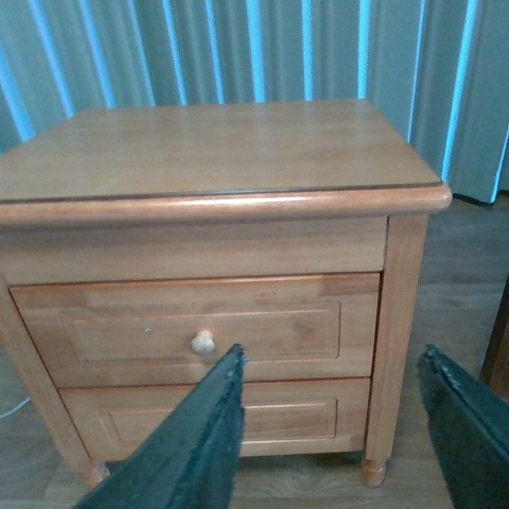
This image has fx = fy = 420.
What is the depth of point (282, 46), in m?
1.211
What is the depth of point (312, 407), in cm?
53.7
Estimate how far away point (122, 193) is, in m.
0.378
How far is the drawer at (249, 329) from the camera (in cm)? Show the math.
Physical size ~ 37.8 cm
Edges: (31, 337), (375, 325)
Size in the image = sqrt((375 - 31)**2 + (337 - 325)**2) = 344 px
Distance from the camera = focal length * physical size / size in the image = 420 * 37.8 / 344 = 46.2 cm
